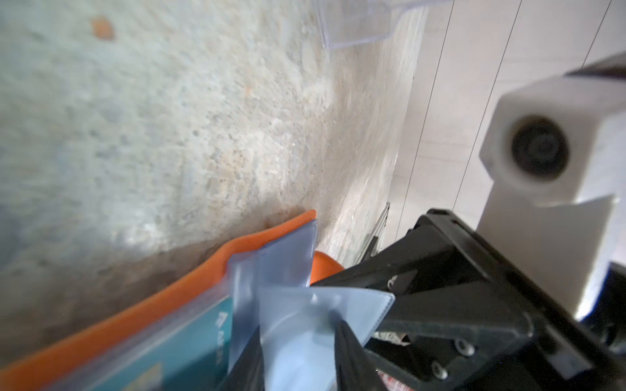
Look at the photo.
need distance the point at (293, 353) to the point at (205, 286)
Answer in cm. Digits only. 5.8
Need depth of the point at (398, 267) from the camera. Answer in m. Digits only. 0.113
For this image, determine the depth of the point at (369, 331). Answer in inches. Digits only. 3.7
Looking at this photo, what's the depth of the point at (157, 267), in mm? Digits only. 59
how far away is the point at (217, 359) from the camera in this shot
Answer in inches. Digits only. 2.7
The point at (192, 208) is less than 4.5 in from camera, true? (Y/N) Y.
